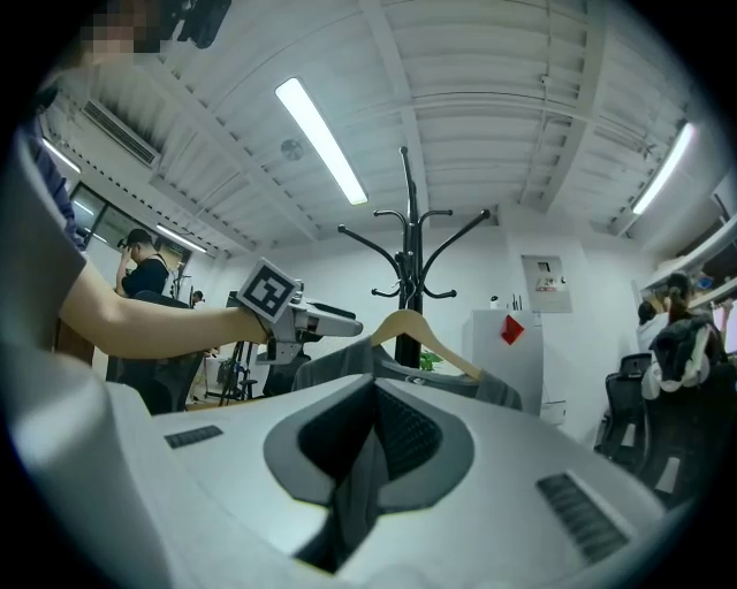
**Question:** Give me the range from the camera to pixel x=434, y=345. [feet]
**Answer:** 0.9ft

**Question:** What is the true 3D distance from pixel x=504, y=199 to pixel x=259, y=175? [feet]
**Answer:** 8.9ft

**Question:** Which is further off, pixel x=469, y=197 or pixel x=378, y=229?
**Answer:** pixel x=378, y=229

**Question:** For pixel x=347, y=163 and pixel x=504, y=199, which is farther from the camera?
**Answer:** pixel x=504, y=199

**Question:** How much distance separates the camera from pixel x=430, y=196? [feet]
**Answer:** 5.6ft

**Question:** Estimate, in the real 3D scene, the distance from pixel x=378, y=229 to pixel x=434, y=345. [feet]
**Answer:** 7.0ft

**Question:** Check: pixel x=259, y=175 nearer than 10ft to camera? Yes or no?
**Answer:** yes

**Question:** Could you tell me how far apart pixel x=430, y=196 and pixel x=347, y=163 really are? [feet]
**Answer:** 3.4ft

